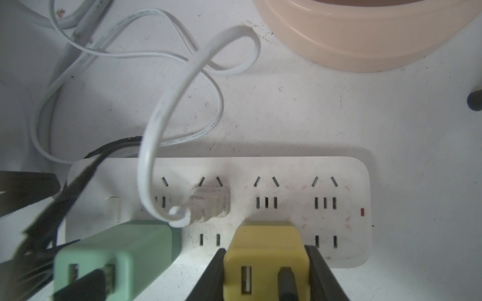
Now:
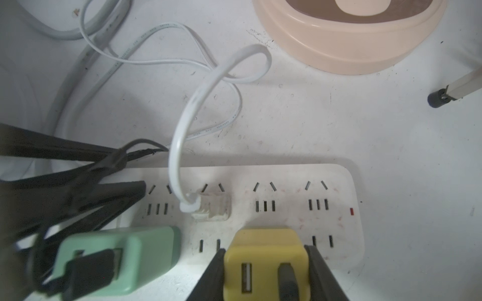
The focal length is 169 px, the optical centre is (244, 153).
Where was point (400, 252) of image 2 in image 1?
[420, 286]
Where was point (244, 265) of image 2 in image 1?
moved
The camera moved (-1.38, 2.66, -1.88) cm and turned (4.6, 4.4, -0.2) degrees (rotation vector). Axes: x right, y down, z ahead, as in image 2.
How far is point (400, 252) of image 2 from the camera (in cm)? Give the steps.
Same point in image 1: (420, 286)
Lens distortion: small, but non-square pixels can throw off triangulation
Estimated depth: about 16.0 cm
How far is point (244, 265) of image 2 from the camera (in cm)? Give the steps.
Same point in image 1: it moved, so can't triangulate
Estimated depth: about 8.1 cm
